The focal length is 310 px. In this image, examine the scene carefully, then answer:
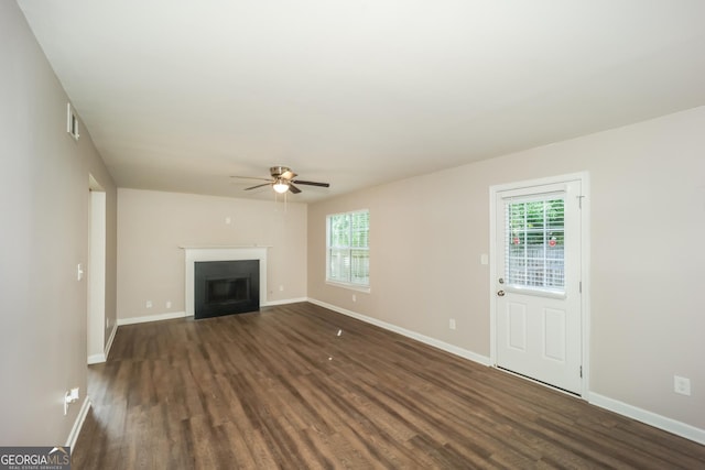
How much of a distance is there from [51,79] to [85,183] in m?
1.18

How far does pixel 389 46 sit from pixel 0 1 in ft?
5.06

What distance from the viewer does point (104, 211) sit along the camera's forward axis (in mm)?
3904

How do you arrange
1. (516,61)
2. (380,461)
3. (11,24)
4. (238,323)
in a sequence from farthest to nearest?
(238,323) → (380,461) → (516,61) → (11,24)

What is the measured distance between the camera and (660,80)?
1.91 metres

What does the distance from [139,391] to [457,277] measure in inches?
147

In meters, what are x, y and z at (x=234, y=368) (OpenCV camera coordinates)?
(-1.37, 1.54, 3.58)

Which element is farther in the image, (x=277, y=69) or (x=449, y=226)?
(x=449, y=226)

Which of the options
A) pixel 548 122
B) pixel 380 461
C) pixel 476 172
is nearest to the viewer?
pixel 380 461

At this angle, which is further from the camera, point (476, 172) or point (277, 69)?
point (476, 172)

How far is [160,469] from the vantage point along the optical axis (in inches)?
77.9

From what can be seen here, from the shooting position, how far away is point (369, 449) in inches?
85.7

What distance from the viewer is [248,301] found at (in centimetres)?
642

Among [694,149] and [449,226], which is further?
[449,226]

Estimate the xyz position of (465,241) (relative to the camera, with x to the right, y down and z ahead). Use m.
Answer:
(1.44, 0.08, 3.95)

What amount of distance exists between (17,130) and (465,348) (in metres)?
4.30

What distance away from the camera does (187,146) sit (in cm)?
317

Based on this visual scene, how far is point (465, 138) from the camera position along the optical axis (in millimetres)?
2953

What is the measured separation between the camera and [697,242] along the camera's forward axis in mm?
2309

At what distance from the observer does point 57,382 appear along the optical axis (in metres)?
1.93

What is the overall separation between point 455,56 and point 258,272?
19.2 ft

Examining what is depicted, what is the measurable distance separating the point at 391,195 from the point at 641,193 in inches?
123

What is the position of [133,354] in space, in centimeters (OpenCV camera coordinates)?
(-285, 156, 402)
